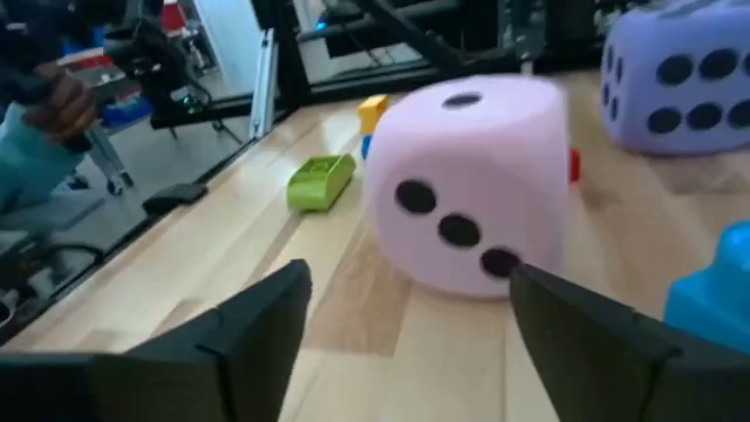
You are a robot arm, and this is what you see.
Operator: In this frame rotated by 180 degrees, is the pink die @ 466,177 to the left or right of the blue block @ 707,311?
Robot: right
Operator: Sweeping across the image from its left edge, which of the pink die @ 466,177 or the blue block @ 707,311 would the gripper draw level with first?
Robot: the pink die
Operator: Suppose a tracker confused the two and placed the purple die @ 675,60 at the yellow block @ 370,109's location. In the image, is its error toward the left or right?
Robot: left
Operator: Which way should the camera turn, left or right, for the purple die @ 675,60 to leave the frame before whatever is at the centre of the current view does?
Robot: left
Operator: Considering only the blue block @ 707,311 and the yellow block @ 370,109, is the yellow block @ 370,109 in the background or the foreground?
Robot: the background
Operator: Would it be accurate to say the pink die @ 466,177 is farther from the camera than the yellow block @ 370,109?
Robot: no
